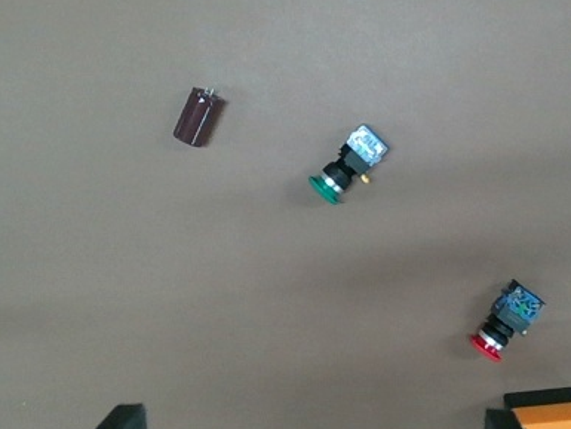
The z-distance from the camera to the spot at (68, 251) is 629 millimetres.
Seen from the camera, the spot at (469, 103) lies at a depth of 533 millimetres.
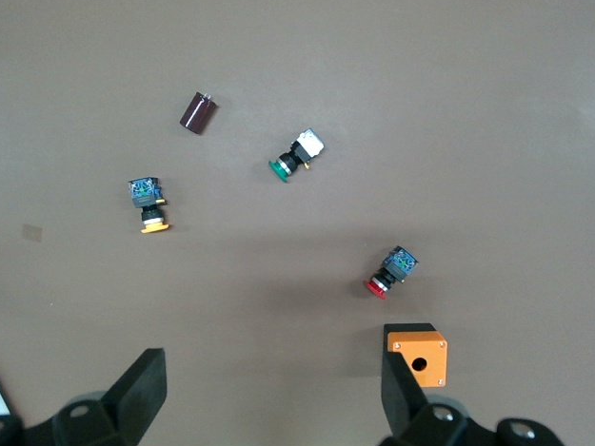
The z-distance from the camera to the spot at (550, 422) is 592 millimetres.
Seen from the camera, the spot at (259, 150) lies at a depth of 540 millimetres.
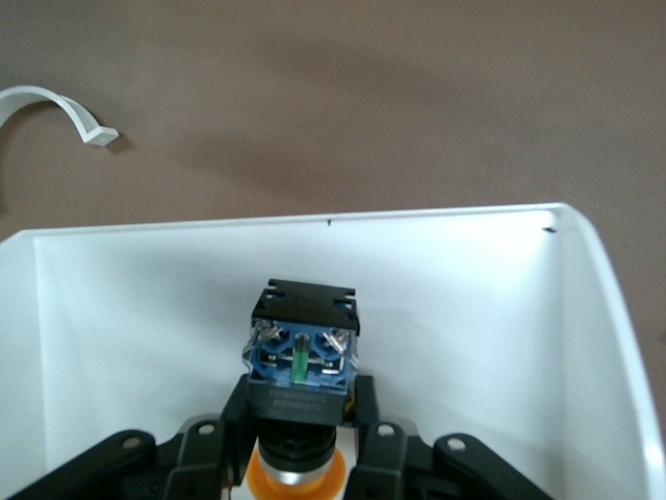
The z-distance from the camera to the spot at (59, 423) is 181 millimetres.
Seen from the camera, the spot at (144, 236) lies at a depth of 151 millimetres.
